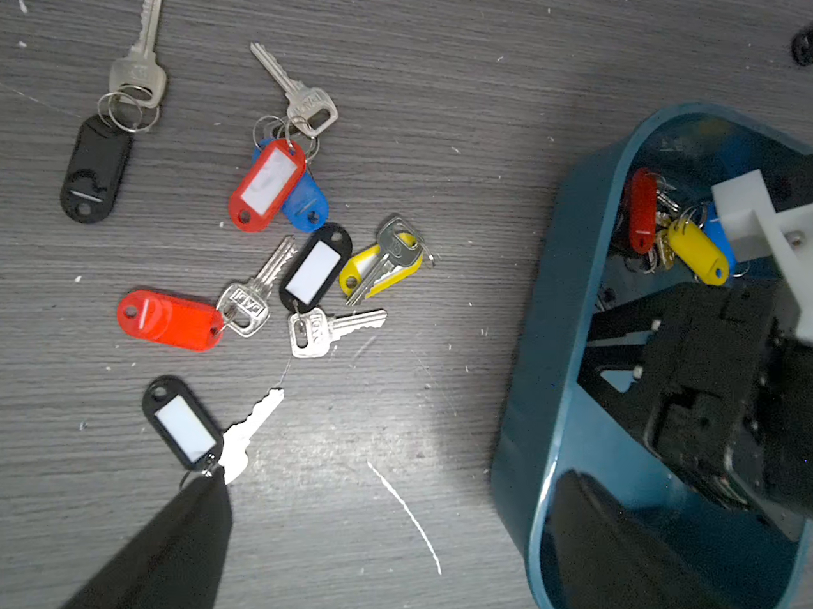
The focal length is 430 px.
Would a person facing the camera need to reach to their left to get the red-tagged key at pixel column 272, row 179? no
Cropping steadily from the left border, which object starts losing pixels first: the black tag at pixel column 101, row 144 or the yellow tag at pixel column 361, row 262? the black tag
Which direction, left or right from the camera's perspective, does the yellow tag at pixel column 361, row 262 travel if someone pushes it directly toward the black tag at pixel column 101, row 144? left
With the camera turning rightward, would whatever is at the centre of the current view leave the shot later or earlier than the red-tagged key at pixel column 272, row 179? later
